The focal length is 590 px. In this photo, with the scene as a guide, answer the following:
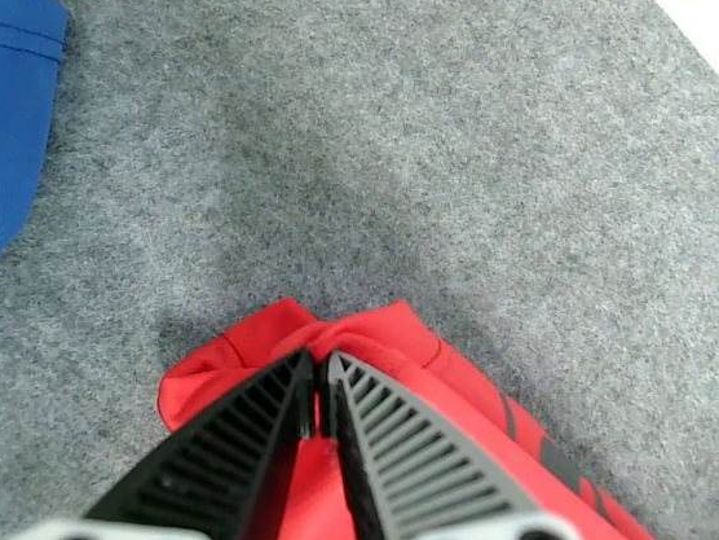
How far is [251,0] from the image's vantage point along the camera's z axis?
0.220m

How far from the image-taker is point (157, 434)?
0.200 metres

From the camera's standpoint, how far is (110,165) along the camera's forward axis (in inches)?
8.07

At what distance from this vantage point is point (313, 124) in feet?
0.733

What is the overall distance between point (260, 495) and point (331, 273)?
0.436 ft

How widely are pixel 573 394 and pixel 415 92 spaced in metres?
0.135

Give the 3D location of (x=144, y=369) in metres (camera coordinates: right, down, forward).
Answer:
(-0.074, 0.034, 0.200)

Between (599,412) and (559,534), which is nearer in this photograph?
(559,534)

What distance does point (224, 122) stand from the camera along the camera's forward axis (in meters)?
0.215

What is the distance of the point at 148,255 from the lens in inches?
8.13

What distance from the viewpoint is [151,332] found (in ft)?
0.664

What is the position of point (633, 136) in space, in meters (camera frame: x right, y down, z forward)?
(0.114, -0.056, 0.251)

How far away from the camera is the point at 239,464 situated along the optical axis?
3.77 inches

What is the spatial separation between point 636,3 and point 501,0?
6.3cm

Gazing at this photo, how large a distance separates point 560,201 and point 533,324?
51 millimetres

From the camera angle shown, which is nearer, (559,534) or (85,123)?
(559,534)
